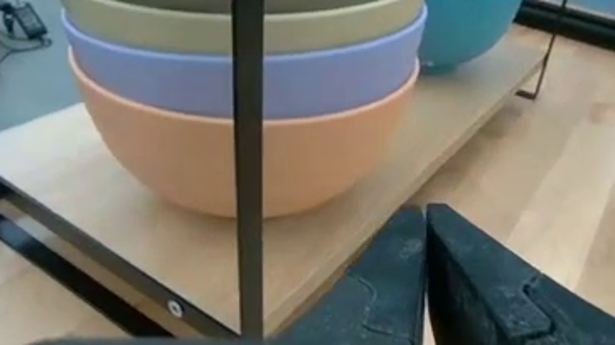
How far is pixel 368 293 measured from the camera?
69 millimetres

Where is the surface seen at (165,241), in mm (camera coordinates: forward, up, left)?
(248, -30, 60)

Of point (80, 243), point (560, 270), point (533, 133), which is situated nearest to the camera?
point (80, 243)

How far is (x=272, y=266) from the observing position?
23.6cm

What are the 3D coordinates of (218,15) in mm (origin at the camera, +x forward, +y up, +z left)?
(165, 47, 26)

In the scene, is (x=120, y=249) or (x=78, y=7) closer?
(x=78, y=7)

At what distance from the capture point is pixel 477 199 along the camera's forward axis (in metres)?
0.35

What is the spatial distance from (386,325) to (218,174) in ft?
0.49

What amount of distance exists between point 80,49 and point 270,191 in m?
0.08

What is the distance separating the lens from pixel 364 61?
7.33 inches

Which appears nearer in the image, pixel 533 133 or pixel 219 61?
pixel 219 61

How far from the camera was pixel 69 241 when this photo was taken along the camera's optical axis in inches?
10.36

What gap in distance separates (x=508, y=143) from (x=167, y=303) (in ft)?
0.92

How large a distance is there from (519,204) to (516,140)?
0.283 ft

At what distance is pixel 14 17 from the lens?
2.58 metres

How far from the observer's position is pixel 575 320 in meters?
0.06

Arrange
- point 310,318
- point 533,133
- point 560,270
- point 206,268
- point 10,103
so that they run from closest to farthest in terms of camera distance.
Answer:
point 310,318
point 206,268
point 560,270
point 533,133
point 10,103

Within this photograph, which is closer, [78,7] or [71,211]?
[78,7]

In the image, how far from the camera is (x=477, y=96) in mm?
386

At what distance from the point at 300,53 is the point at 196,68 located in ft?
0.11

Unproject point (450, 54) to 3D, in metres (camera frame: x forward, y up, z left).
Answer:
(0.381, 0.085, -0.103)

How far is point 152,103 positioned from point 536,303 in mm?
153

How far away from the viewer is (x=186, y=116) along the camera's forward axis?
0.615 feet
